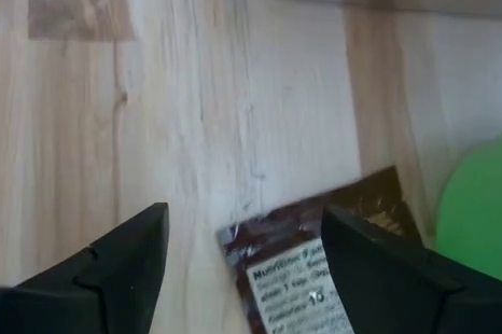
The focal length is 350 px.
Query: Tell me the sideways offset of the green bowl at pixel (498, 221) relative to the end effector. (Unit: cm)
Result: 7.9 centimetres right or so.
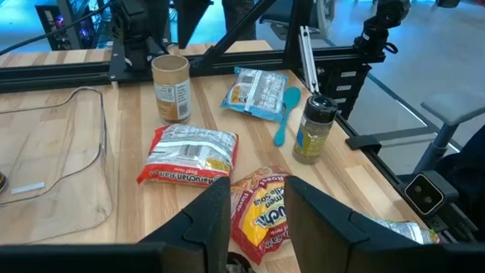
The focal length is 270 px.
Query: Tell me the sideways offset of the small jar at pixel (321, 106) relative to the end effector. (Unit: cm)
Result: 10.7 centimetres right or so.
